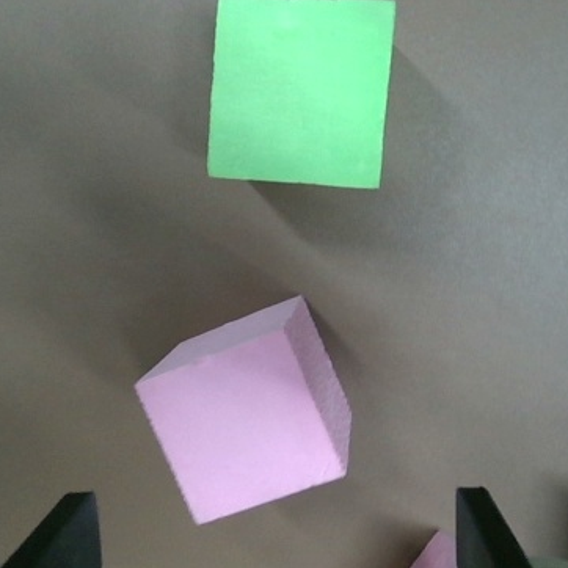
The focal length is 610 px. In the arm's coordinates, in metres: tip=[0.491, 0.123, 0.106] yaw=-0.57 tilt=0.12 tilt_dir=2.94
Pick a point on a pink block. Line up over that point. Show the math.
Pink block: pixel (247, 407)
Where the gripper would land: (303, 421)
Error right in the picture ≈ -0.019 m
Error up in the picture ≈ 0.004 m
Picture right, in the arm's axes = (cos(yaw), sin(yaw)) = (cos(-0.57), sin(-0.57)) = (0.842, -0.540)
Picture up, in the arm's axes = (-sin(yaw), cos(yaw)) = (0.540, 0.842)
Move = error right · picture right + error up · picture up = -0.019 · (0.842, -0.540) + 0.004 · (0.540, 0.842) = (-0.014, 0.014) m
New position = tip + move = (0.491, 0.123) + (-0.014, 0.014) = (0.477, 0.137) m
Distance to move = √((-0.014)² + 0.014²) = 0.01980 m
Lined up already (within 0.02 m)? 0.01980 < 0.02, so yes
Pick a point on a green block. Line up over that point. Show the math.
Green block: pixel (300, 91)
Where the gripper would land: (303, 421)
Error right in the picture ≈ 0.001 m
Error up in the picture ≈ 0.113 m
Picture right, in the arm's axes = (cos(yaw), sin(yaw)) = (cos(-0.57), sin(-0.57)) = (0.842, -0.540)
Picture up, in the arm's axes = (-sin(yaw), cos(yaw)) = (0.540, 0.842)
Move = error right · picture right + error up · picture up = 0.001 · (0.842, -0.540) + 0.113 · (0.540, 0.842) = (0.062, 0.095) m
New position = tip + move = (0.491, 0.123) + (0.062, 0.095) = (0.553, 0.218) m
Distance to move = √(0.062² + 0.095²) = 0.113 m
Lined up already (within 0.02 m)? 0.113 ≥ 0.02, so no
